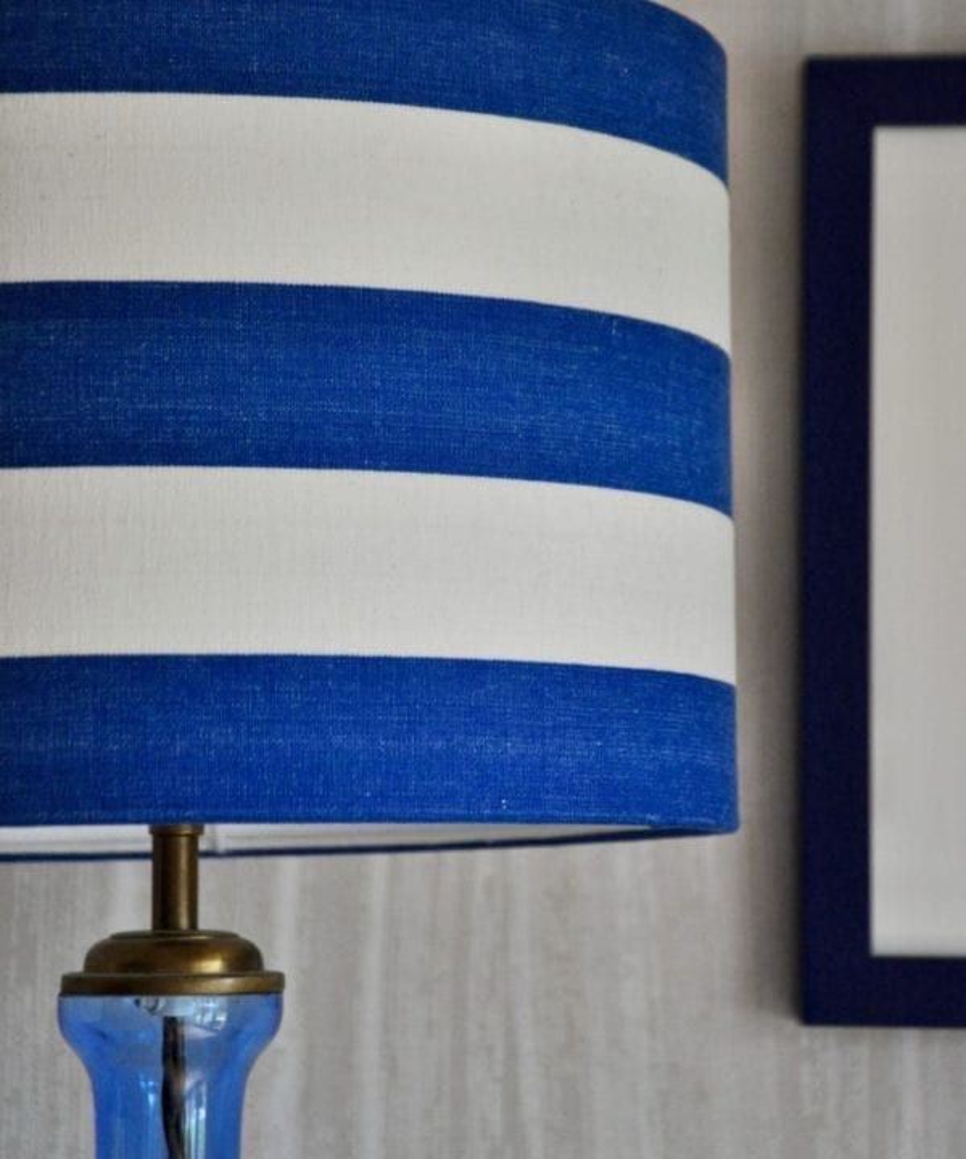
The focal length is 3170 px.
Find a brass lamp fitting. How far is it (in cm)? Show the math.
Pixel: (174, 939)
Endpoints: (61, 994), (203, 831)
Apparent size = √((203 − 61)² + (994 − 831)²) = 216 px
Physical size ≈ 7.3 cm
Distance = focal length × physical size / apparent size = 3170 × 7.3 / 216 = 107.1 cm
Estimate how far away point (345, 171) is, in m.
0.977
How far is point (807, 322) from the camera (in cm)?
135.9
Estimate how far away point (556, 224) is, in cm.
100.3
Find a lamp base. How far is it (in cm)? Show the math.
Pixel: (169, 1069)
Endpoints: (90, 1077), (271, 1039)
Apparent size = √((271 − 90)² + (1077 − 1039)²) = 185 px
Physical size ≈ 6.3 cm
Distance = focal length × physical size / apparent size = 3170 × 6.3 / 185 = 108.0 cm
